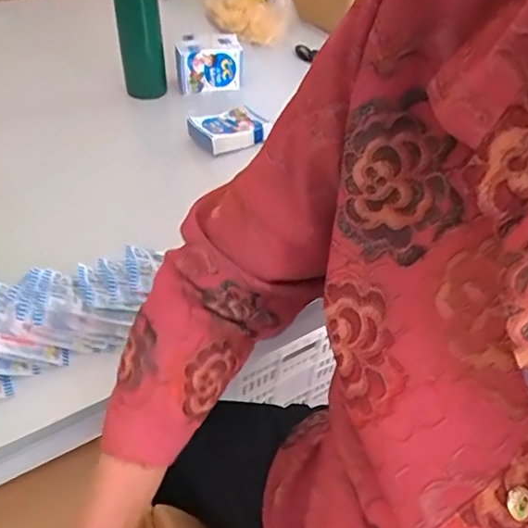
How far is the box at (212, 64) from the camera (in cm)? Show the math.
Opposite edges: (175, 61), (241, 61)
True span ≈ 11.8 cm
Span in the image = 241 - 175 = 66 px
Focal length ≈ 520 px
Distance from the camera = focal length * true span / span in the image = 520 * 11.8 / 66 = 93.0 cm
